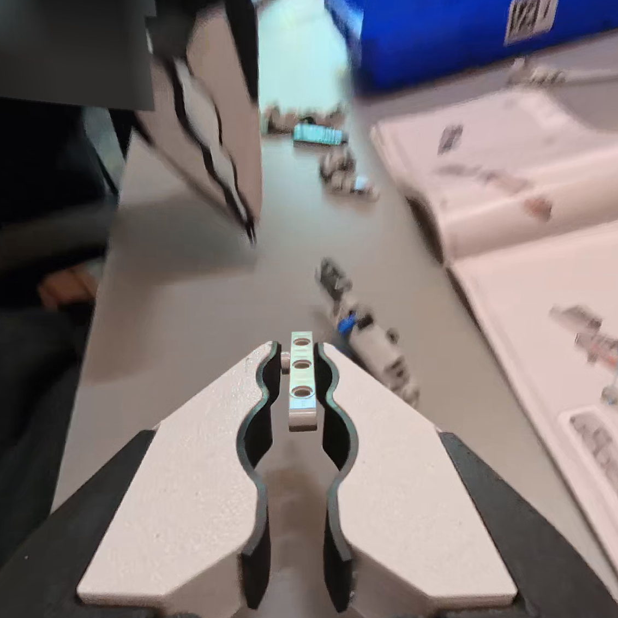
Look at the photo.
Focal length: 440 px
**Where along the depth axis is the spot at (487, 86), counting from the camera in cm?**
About 41.7 cm.

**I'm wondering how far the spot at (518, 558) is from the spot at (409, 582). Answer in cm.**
About 1.8 cm.

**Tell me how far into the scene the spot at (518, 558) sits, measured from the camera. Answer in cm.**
About 6.3 cm.

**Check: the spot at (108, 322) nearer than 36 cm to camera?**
Yes.

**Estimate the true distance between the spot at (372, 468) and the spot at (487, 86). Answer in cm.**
About 41.9 cm.

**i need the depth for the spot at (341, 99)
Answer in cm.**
About 46.4 cm.

